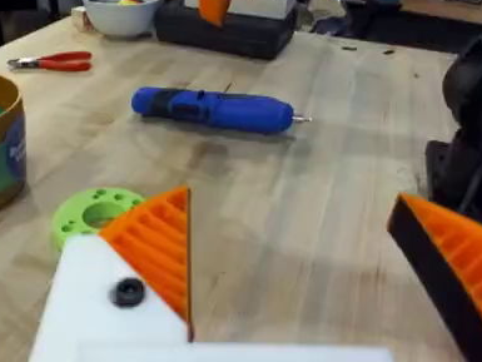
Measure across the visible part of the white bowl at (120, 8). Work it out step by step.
True span ~ 12.4 cm
Edges: (85, 11), (154, 11)
Span in the image = 154 - 85 = 69 px
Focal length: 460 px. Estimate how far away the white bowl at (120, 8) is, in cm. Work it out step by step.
Depth = focal length * true span / span in the image = 460 * 12.4 / 69 = 82.7 cm
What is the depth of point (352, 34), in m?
1.615
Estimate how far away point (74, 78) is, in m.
0.710
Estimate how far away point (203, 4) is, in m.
0.393
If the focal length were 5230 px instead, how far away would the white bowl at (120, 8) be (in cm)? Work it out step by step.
Depth = focal length * true span / span in the image = 5230 * 12.4 / 69 = 939.9 cm
